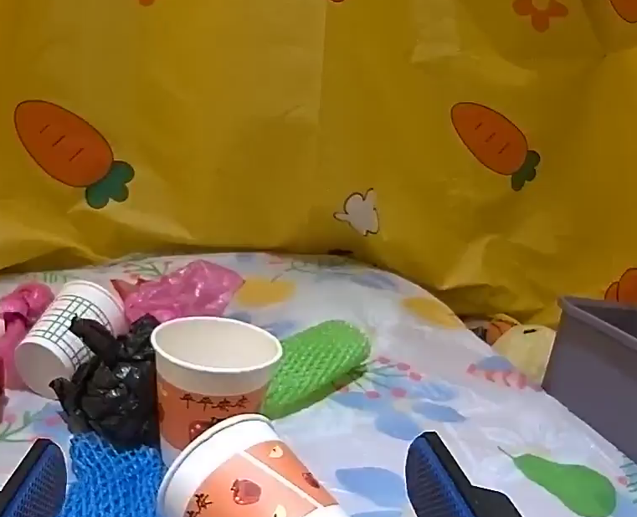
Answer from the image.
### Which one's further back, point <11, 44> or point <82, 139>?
Point <82, 139>.

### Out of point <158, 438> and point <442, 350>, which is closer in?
Point <158, 438>.

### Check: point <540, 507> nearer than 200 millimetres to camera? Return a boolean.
False

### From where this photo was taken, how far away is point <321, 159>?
540 millimetres.

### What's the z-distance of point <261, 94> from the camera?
507 millimetres.

